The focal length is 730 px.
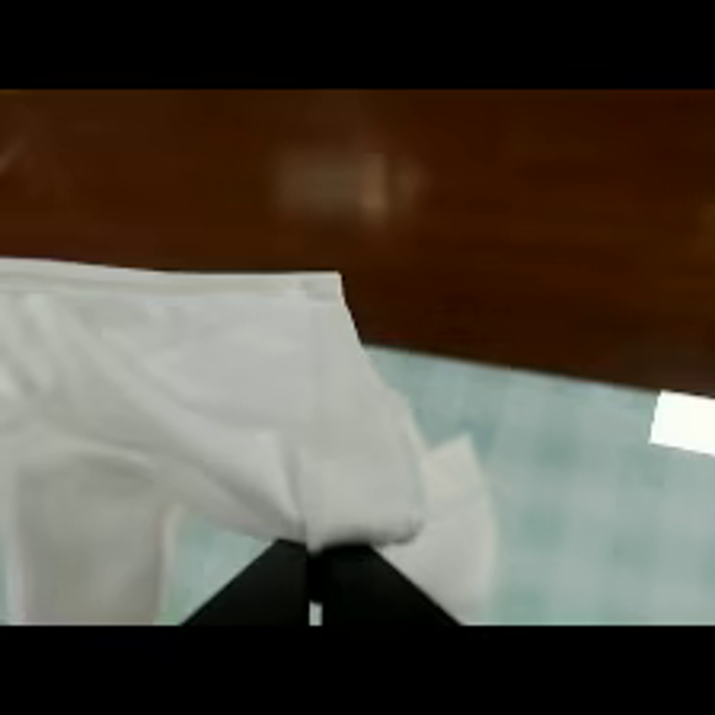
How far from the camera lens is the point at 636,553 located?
1.582 feet

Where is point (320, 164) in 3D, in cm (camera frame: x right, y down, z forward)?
(0.8, -18.7, 58.7)

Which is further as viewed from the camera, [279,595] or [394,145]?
[394,145]

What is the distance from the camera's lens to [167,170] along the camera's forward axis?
0.61 meters

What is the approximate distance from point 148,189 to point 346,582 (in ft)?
1.70

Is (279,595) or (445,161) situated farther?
(445,161)

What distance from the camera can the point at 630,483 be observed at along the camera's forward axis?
501 mm

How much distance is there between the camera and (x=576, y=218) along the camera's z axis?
54.8 cm

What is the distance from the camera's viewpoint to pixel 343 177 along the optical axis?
58.2cm

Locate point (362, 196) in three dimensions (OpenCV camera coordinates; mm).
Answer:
(41, -158, 576)

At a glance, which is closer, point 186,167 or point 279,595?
point 279,595

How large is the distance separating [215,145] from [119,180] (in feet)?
0.28

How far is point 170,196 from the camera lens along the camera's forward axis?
601 mm

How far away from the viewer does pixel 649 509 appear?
49.3 centimetres

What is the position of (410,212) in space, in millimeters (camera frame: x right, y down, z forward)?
(77, -144, 567)

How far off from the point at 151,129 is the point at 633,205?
39.0cm

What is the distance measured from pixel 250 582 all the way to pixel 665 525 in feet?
1.39

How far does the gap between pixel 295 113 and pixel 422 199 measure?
5.20 inches

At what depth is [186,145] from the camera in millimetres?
610

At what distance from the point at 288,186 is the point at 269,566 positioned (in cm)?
47.5

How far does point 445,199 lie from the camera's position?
565 mm
